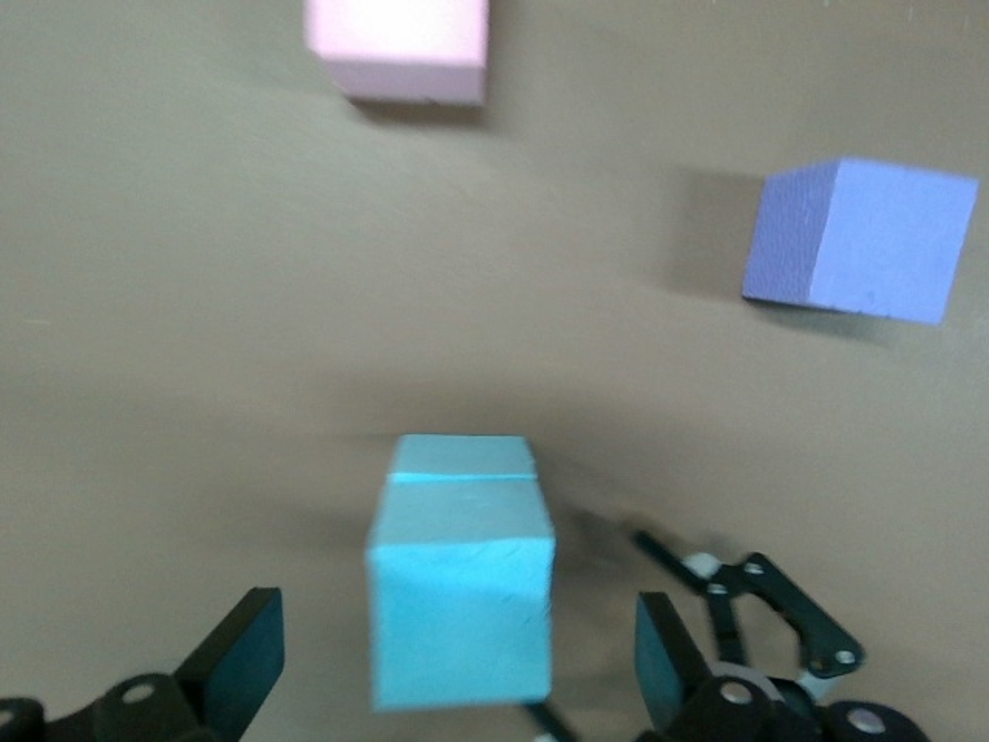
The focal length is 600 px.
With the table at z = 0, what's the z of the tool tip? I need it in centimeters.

I'd estimate 14.7 cm.

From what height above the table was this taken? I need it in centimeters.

It's 29.7 cm up.

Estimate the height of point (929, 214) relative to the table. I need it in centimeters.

Its height is 6.0 cm.

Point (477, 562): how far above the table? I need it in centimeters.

Its height is 12.2 cm.

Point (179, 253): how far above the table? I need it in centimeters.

Its height is 0.0 cm.

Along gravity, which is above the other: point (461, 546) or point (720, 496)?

It's point (461, 546).

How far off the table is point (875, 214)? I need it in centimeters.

It's 5.9 cm up.

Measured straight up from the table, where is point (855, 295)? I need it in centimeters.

Its height is 5.9 cm.

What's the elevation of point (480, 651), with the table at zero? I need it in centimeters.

Its height is 12.2 cm.

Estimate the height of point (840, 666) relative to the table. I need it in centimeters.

Its height is 10.3 cm.

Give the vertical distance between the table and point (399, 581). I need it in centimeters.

It's 12.3 cm up.

